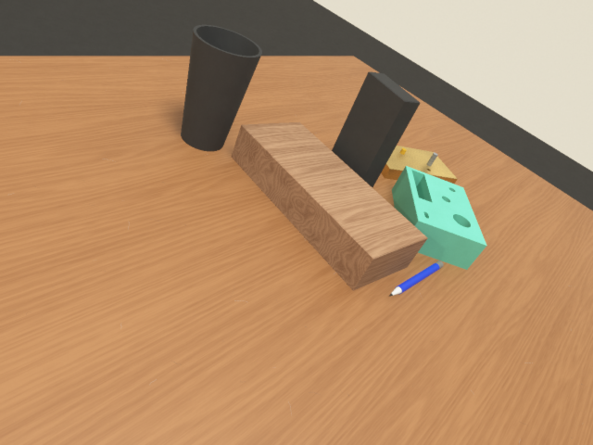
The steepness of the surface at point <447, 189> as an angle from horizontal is 2 deg.
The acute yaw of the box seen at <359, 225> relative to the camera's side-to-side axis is 51 deg.
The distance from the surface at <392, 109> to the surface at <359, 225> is 5 inches.
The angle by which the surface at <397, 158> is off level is 0 deg.
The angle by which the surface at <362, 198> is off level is 0 deg.
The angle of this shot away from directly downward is 55 deg.
